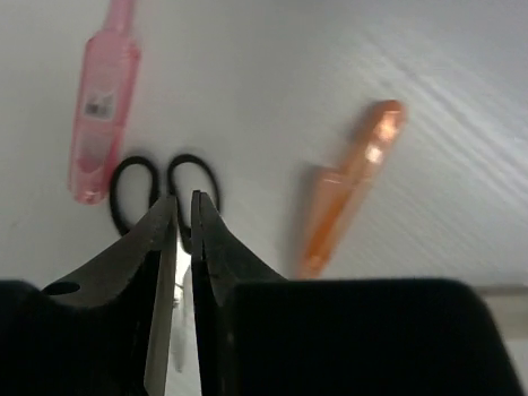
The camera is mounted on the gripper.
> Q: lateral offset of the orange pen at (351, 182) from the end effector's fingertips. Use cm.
right 7.3
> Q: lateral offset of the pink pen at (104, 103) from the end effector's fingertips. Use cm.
left 4.2
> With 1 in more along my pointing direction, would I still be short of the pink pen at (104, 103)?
Yes
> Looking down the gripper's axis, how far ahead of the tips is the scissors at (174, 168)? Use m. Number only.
0.058
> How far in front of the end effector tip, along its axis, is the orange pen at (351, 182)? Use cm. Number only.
3.5
